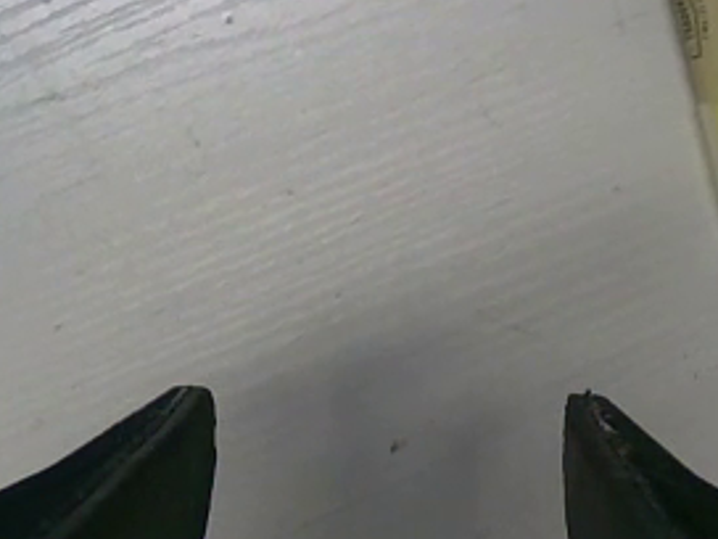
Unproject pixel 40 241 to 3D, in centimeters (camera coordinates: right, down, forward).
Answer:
(-6.4, -0.5, 21.4)

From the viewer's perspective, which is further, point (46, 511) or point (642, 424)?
point (642, 424)

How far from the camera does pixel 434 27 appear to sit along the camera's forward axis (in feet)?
0.690

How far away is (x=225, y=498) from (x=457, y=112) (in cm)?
9.6

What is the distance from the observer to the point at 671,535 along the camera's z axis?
0.294 ft

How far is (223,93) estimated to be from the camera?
0.211 m

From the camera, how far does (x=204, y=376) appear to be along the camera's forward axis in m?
0.220

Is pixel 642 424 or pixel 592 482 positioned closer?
pixel 592 482

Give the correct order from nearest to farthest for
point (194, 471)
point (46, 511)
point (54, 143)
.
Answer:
point (46, 511) → point (194, 471) → point (54, 143)

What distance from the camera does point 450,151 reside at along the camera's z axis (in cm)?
21.4

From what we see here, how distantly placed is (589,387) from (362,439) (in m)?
0.051

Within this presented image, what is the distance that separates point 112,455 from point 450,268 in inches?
4.51

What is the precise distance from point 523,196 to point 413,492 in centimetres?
6.9

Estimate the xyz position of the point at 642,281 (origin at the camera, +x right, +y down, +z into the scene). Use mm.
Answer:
(61, 3, 220)

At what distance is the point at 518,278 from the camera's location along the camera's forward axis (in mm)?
219

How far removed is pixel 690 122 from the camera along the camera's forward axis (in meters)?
0.215

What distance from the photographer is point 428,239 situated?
0.217 meters

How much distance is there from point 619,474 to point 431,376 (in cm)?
11.6

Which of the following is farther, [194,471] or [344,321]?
[344,321]

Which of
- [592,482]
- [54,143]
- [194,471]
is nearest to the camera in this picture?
[592,482]

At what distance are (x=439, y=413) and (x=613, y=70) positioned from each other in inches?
3.19

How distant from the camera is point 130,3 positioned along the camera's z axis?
0.207 metres

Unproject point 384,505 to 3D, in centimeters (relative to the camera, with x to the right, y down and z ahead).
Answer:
(0.6, 5.2, 22.6)
